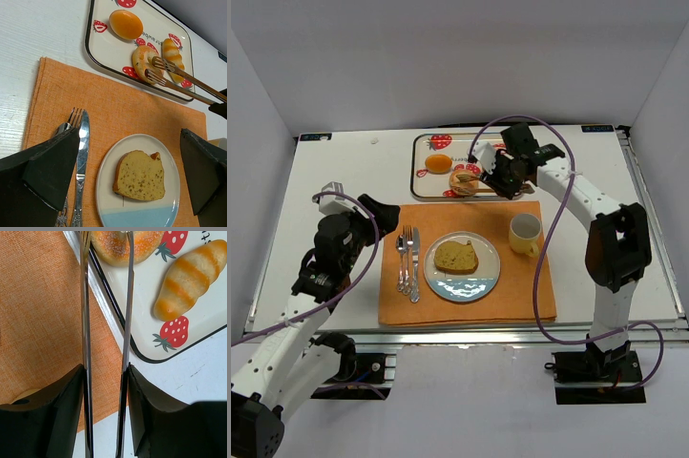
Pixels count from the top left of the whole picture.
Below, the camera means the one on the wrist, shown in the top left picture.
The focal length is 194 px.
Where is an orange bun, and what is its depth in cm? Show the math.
Pixel: (126, 24)
Edges: (113, 11), (138, 37)
Apparent span = √((138 − 113)² + (37 − 11)²) = 36 px
Actual span ≈ 7.8 cm
Depth = focal length × actual span / apparent span = 194 × 7.8 / 36 = 42.0 cm
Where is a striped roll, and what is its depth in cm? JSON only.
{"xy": [171, 52], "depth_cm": 52.6}
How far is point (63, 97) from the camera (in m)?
0.320
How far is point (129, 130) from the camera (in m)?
0.397
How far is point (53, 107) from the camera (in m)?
0.305
